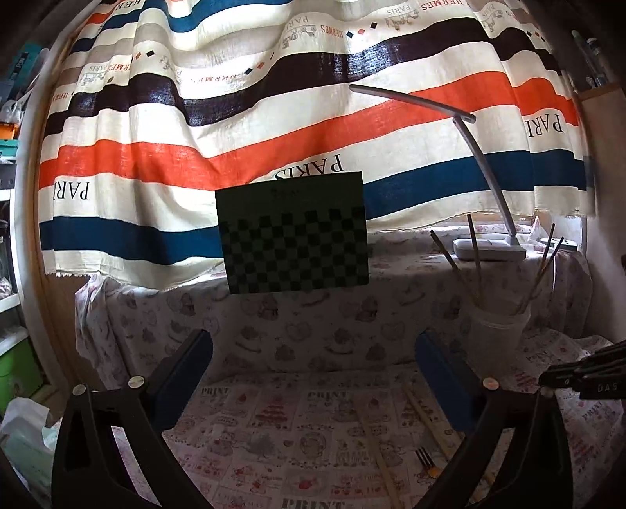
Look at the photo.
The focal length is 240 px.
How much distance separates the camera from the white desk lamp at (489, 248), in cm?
29.9cm

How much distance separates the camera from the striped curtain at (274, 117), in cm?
30.4cm

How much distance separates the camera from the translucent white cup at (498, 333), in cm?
22.1cm

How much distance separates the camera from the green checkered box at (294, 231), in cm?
26.9cm

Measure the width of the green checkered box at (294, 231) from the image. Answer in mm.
173mm

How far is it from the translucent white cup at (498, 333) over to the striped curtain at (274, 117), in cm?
42.0cm

